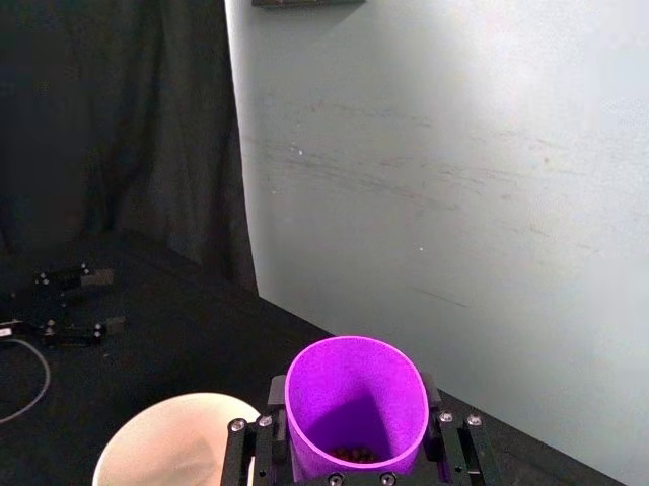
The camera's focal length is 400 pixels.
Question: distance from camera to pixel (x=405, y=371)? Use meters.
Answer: 0.153 m.

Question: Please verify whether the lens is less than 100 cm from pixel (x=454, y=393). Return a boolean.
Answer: True

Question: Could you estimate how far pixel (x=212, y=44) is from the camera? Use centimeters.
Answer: 85.0 cm.

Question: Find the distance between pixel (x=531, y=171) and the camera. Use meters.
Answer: 0.621 m.

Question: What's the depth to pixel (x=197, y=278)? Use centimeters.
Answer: 71.4 cm.

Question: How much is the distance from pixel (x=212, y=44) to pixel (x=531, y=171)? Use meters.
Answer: 0.686 m.

